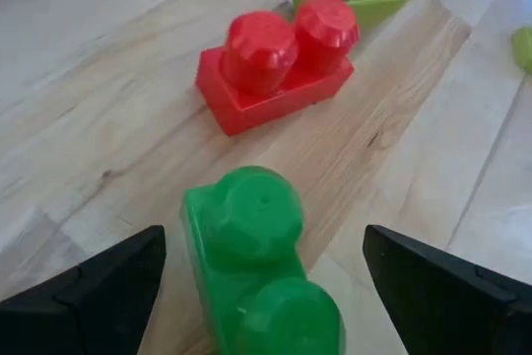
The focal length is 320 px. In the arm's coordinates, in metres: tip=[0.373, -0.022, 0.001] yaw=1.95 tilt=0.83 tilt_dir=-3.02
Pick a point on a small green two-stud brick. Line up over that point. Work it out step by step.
Small green two-stud brick: pixel (253, 257)
Going straight down, the gripper lands at: (269, 236)
Gap right in the image ≈ -0.011 m
Gap up in the image ≈ -0.012 m
Image right, in the arm's axes = (cos(yaw), sin(yaw)) = (cos(1.95), sin(1.95)) = (-0.370, 0.929)
Image up, in the arm's axes = (-sin(yaw), cos(yaw)) = (-0.929, -0.370)
Move = gap right * image right + gap up * image up = -0.011 * (-0.370, 0.929) + (-0.012) * (-0.929, -0.370) = (0.015, -0.006) m
Target = tip + move = (0.373, -0.022) + (0.015, -0.006) = (0.388, -0.028) m
Distance to move = sqrt(0.015^2 + (-0.006)^2) = 0.016 m
Lined up before moving (within 0.02 m)? 0.016 < 0.02, so yes
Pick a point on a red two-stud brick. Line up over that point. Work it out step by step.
Red two-stud brick: pixel (274, 68)
Going straight down, the gripper lands at: (269, 236)
Gap right in the image ≈ -0.005 m
Gap up in the image ≈ 0.053 m
Image right, in the arm's axes = (cos(yaw), sin(yaw)) = (cos(1.95), sin(1.95)) = (-0.370, 0.929)
Image up, in the arm's axes = (-sin(yaw), cos(yaw)) = (-0.929, -0.370)
Move = gap right * image right + gap up * image up = -0.005 * (-0.370, 0.929) + 0.053 * (-0.929, -0.370) = (-0.047, -0.024) m
Target = tip + move = (0.373, -0.022) + (-0.047, -0.024) = (0.326, -0.046) m
Distance to move = sqrt((-0.047)^2 + (-0.024)^2) = 0.053 m
Lined up before moving (within 0.02 m)? 0.053 >= 0.02, so no
